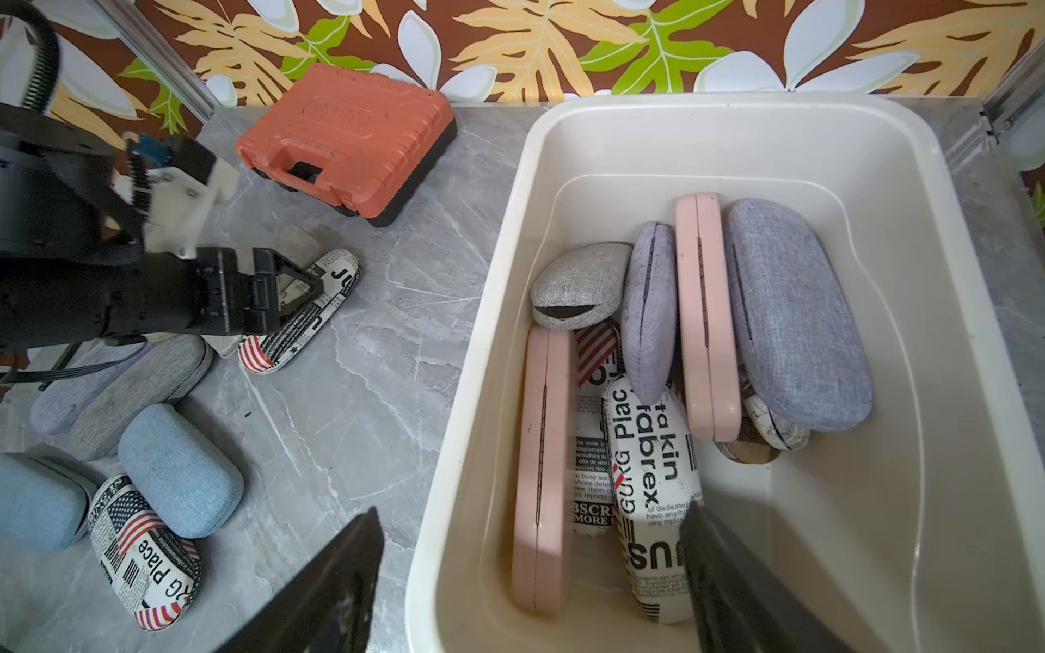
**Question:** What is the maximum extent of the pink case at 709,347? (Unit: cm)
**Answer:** close to 16.2 cm

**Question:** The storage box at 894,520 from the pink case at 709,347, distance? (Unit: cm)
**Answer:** It comes to 10.9 cm.

